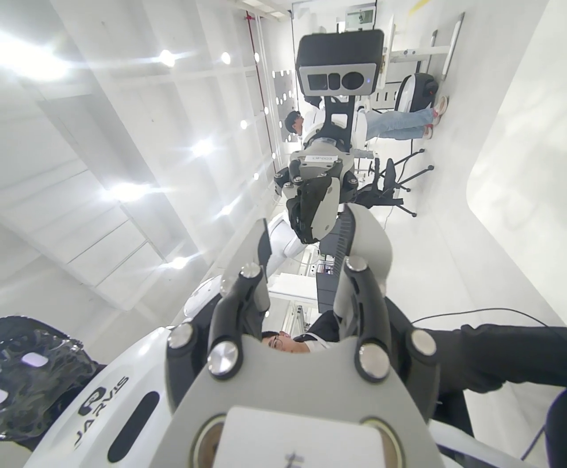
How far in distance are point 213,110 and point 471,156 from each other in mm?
4710

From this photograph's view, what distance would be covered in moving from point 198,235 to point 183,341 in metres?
4.82

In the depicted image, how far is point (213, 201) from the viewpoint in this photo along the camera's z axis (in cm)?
460.1

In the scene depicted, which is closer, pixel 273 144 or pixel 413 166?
pixel 413 166

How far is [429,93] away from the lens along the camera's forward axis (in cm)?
222.3

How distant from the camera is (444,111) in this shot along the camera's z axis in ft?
6.56

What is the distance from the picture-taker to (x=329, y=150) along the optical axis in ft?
0.79

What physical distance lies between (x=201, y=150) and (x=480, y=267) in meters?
4.73

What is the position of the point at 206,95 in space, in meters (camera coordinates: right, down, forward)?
(-1.994, -2.611, 4.169)

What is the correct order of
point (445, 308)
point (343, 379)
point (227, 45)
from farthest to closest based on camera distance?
point (227, 45) > point (445, 308) > point (343, 379)

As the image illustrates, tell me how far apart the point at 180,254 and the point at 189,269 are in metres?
0.46

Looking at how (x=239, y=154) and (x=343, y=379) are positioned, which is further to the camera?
(x=239, y=154)

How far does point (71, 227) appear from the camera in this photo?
2615mm

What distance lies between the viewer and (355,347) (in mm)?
59

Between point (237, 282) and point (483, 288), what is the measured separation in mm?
1737

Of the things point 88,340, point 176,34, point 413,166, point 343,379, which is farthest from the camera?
point 176,34

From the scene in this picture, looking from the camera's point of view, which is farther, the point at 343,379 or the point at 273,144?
the point at 273,144

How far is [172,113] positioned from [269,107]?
3071mm

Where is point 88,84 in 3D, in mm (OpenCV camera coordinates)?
(-2877, -1819, 2670)

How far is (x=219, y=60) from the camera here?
4.42 m

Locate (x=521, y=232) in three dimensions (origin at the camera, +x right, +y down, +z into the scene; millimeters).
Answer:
(266, 16, 238)

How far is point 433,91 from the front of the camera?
2200 mm

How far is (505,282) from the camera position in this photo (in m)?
1.11
